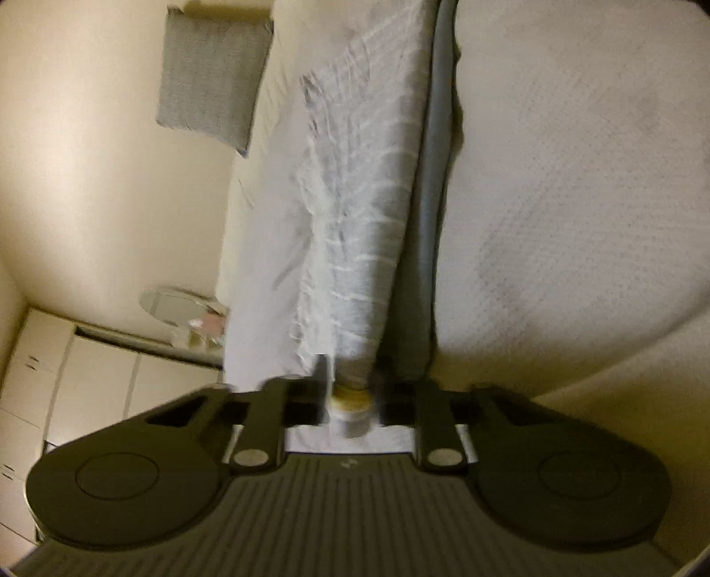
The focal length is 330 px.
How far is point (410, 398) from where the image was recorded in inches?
3.81

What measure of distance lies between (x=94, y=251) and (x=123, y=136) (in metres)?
0.516

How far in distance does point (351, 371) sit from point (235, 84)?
0.776 meters

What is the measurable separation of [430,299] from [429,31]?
13.0 centimetres

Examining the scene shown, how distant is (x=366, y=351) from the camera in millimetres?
128

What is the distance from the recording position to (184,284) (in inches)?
44.77

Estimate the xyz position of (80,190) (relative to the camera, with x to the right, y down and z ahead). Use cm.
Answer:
(-97.0, -35.6, 83.8)

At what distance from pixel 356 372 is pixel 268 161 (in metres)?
0.608

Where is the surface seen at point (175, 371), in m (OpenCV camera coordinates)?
(-0.889, 0.410, 1.453)

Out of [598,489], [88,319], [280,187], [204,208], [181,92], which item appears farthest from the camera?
[88,319]

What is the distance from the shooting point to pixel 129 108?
702mm

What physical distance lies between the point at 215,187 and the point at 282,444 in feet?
3.222

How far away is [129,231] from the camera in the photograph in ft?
3.185

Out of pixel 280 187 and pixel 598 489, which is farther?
pixel 280 187

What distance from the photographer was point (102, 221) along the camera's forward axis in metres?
0.929

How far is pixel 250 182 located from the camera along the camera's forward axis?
2.585 feet

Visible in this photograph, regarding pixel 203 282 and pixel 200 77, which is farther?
pixel 203 282

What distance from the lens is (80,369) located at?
1275 millimetres

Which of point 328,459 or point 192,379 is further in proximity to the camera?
point 192,379

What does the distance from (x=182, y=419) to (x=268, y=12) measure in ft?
2.856

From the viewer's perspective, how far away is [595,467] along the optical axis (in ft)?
0.155

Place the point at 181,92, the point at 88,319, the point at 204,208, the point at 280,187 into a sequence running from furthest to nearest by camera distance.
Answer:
the point at 88,319 → the point at 204,208 → the point at 181,92 → the point at 280,187

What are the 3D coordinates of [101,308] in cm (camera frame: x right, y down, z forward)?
(-115.7, 8.7, 119.9)
